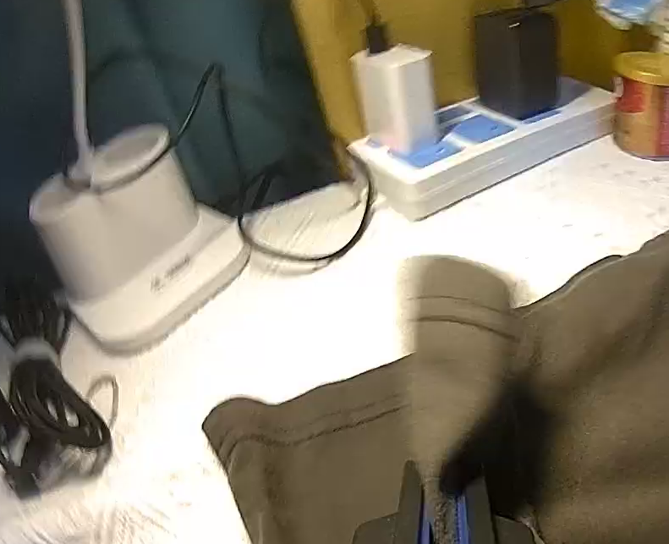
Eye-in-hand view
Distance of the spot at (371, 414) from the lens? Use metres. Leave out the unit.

0.184

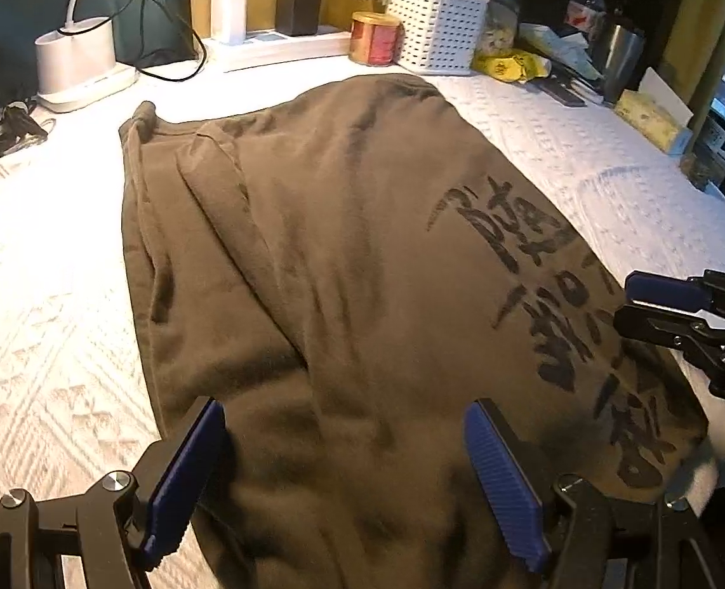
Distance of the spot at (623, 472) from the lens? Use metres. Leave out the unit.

0.136

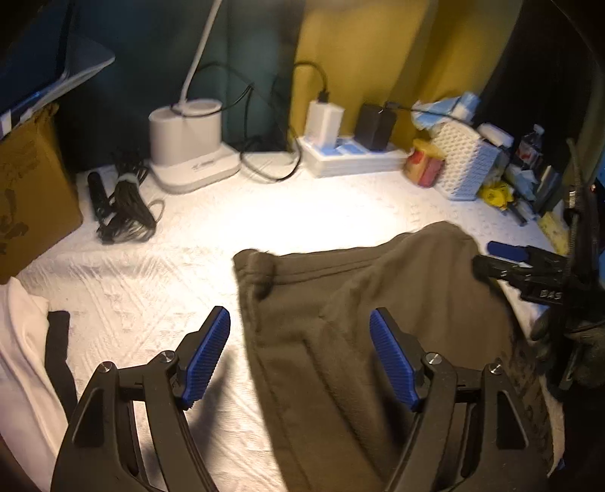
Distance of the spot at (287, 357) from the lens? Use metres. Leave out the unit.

0.124

